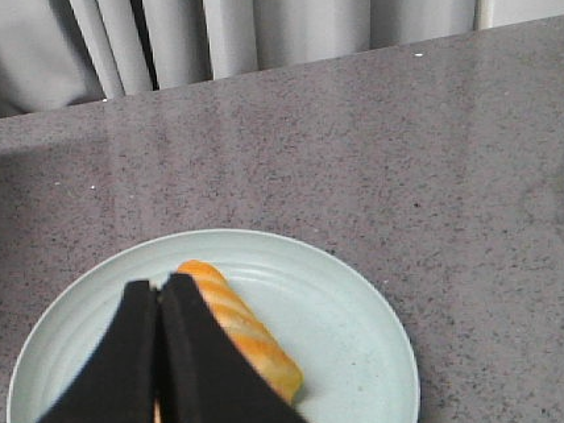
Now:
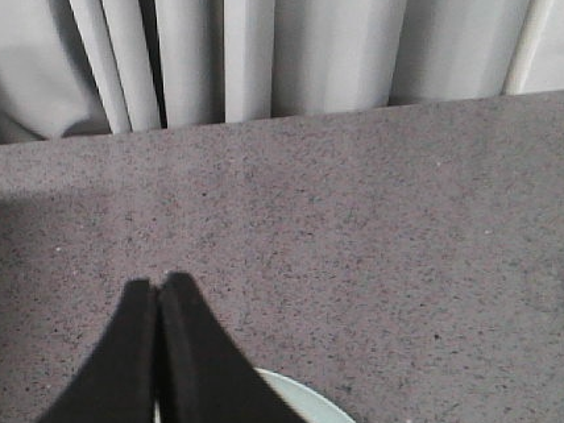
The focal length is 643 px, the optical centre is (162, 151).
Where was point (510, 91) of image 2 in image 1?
[481, 26]
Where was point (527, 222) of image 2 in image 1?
[501, 115]
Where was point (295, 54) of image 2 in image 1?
[273, 13]
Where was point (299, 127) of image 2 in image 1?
[282, 74]
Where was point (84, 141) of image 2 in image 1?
[81, 107]
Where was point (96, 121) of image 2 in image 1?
[93, 96]
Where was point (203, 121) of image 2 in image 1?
[192, 81]
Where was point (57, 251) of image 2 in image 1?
[55, 184]
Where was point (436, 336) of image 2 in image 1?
[416, 205]
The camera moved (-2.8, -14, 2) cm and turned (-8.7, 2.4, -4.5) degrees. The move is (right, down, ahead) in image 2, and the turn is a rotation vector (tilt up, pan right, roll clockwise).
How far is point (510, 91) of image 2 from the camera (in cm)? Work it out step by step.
Same point in image 1: (481, 26)
Lens distortion: small
With the camera's turn undone = (481, 26) rotated by (8.7, -2.4, 4.5) degrees = (472, -50)
Disparity in y = -50 - 91 = -141 px
Pixels from centre = -50 - 151 = -201 px
Depth = (focal length * move down - pixels from centre * move ahead) / disparity = (643 * (-14) - (-201) * 2) / (-141) = (-9002 - (-402)) / (-141) = -8600 / (-141) = 61.0 cm
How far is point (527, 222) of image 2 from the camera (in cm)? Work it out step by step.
Same point in image 1: (501, 115)
Lens distortion: small
With the camera's turn undone = (501, 115) rotated by (8.7, -2.4, 4.5) degrees = (478, 43)
Disparity in y = 43 - 222 = -179 px
Pixels from centre = 43 - 151 = -108 px
Depth = (focal length * move down - pixels from centre * move ahead) / disparity = (643 * (-14) - (-108) * 2) / (-179) = (-9002 - (-216)) / (-179) = -8786 / (-179) = 49.1 cm
